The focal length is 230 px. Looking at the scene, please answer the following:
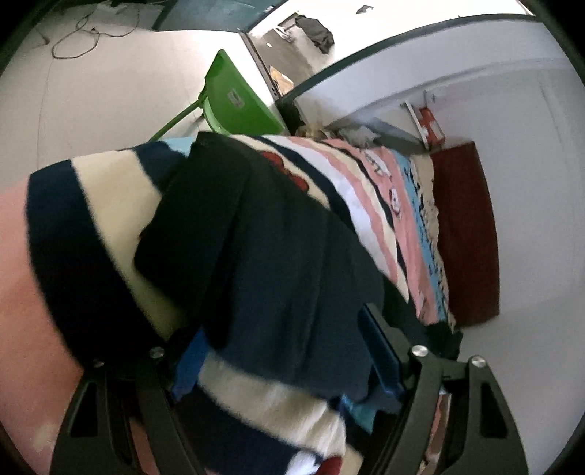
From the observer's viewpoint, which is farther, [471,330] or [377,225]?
[471,330]

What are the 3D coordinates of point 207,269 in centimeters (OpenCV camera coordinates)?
(-3.4, 1.0, 8.8)

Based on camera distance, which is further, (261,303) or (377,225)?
(377,225)

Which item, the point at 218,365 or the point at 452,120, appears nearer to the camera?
the point at 218,365

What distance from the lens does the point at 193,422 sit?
7.7 cm

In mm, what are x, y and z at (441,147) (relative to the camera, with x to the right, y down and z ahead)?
(1069, -690, 1194)

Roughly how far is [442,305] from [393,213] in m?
1.152

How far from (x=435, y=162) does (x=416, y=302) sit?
1218mm

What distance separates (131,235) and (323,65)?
264.1cm

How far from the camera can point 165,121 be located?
630 millimetres

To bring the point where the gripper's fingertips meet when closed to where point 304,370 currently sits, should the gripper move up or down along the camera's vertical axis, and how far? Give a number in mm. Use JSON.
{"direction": "down", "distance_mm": 39}

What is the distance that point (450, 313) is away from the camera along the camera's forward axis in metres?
1.456

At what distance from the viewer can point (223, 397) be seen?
9.5cm

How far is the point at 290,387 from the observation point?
13.1 centimetres

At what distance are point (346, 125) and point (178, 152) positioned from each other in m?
1.188

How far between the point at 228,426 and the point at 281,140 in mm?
344

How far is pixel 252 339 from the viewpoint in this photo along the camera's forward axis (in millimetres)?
97

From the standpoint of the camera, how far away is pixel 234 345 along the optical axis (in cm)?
9.1

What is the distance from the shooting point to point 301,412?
0.127 metres

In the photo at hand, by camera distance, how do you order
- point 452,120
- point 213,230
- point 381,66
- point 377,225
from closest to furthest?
point 213,230, point 377,225, point 381,66, point 452,120

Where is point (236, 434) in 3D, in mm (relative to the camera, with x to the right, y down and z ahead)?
(-29, 104, 89)

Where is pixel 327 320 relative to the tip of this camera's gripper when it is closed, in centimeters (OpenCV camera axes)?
(2.4, 1.2, 0.5)

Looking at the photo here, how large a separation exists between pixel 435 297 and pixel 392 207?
0.861 meters

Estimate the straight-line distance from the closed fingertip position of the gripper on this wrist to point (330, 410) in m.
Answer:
0.117

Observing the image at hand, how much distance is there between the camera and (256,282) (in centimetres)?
10.1

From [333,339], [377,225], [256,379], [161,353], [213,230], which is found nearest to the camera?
[161,353]

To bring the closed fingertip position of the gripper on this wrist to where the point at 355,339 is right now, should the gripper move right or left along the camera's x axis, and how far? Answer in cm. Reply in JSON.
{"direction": "right", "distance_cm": 4.9}
